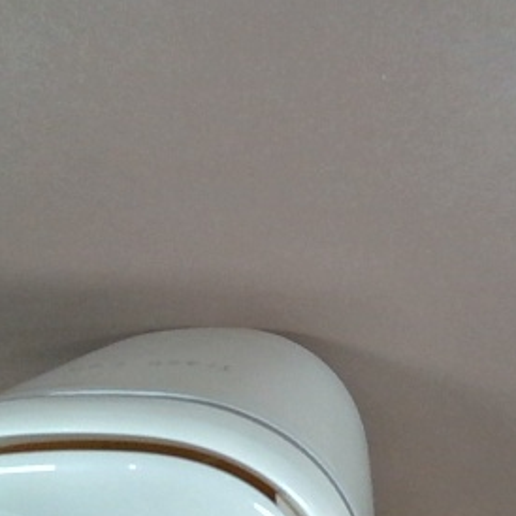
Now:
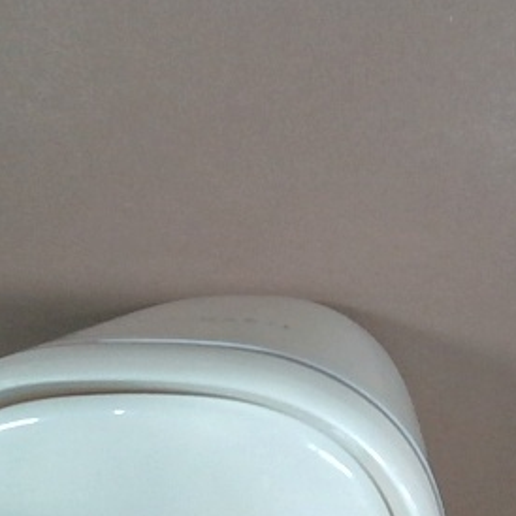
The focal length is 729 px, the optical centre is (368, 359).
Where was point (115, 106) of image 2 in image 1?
[73, 160]
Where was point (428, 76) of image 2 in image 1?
[364, 131]
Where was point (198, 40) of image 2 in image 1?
[149, 99]
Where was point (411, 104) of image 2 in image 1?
[349, 157]
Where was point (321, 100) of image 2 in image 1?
[264, 154]
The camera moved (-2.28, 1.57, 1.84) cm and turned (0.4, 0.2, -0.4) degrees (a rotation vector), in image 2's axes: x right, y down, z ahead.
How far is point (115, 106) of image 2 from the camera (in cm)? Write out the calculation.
Same point in image 1: (73, 160)
Lens distortion: small
With the camera's turn undone = (73, 160) rotated by (-0.4, -0.2, 0.4) degrees = (72, 163)
Shift in y = 163 - 106 = 57 px
Pixels from centre = 163 - 359 = -196 px
Depth = (focal length * move down - pixels from centre * move ahead) / shift = (729 * 1.57 - (-196) * 1.84) / 57 = (1144.53 - (-360.64)) / 57 = 1505.17 / 57 = 26.4 cm
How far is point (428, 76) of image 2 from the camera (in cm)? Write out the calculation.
Same point in image 1: (364, 131)
Lens distortion: small
With the camera's turn undone = (364, 131) rotated by (-0.4, -0.2, 0.4) degrees = (363, 137)
Shift in x = 363 - 428 = -65 px
Pixels from centre = 363 - 368 = -5 px
Depth = (focal length * move right - pixels from centre * move ahead) / shift = (729 * (-2.28) - (-5) * 1.84) / (-65) = (-1662.12 - (-9.2)) / (-65) = -1652.92 / (-65) = 25.4 cm
